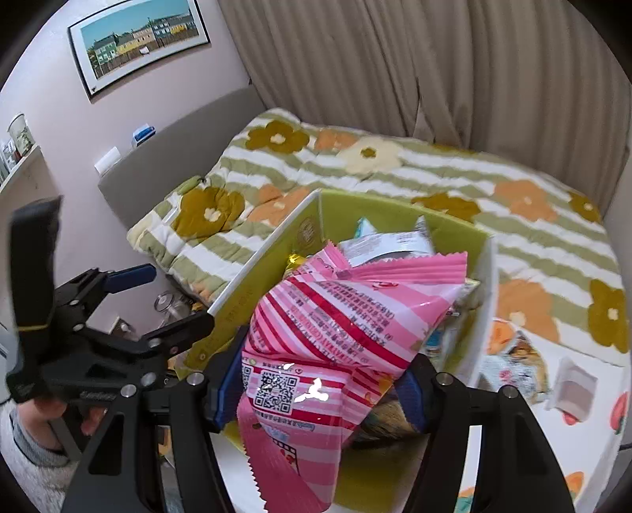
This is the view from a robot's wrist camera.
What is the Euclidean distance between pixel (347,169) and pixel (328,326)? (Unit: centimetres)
89.0
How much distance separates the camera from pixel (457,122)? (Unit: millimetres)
830
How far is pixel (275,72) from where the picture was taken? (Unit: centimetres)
101.9
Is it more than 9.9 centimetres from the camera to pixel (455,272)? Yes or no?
no
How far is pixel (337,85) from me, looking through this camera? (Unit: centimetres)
99.0
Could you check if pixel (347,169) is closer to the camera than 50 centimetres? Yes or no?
no
